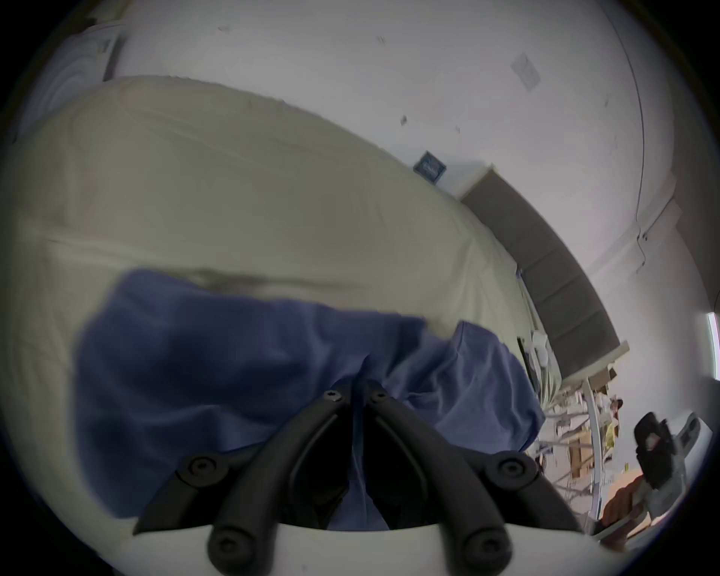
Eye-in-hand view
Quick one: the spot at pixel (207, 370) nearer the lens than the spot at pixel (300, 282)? Yep.
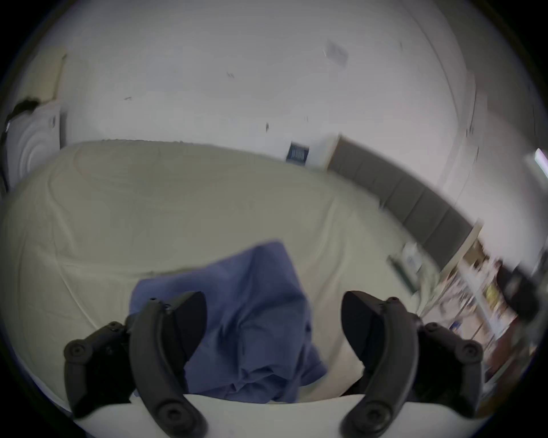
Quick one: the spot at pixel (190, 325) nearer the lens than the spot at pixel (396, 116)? Yep.
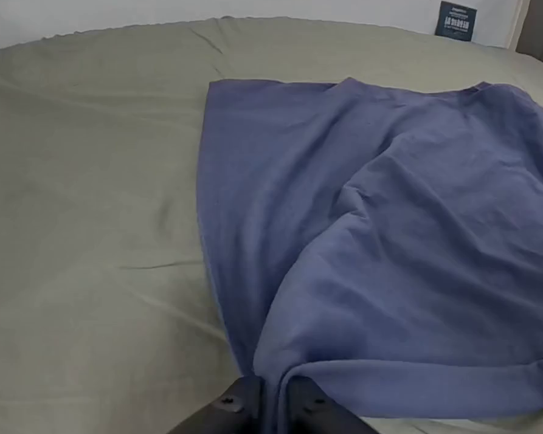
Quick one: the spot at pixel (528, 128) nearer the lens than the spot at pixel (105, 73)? Yep.
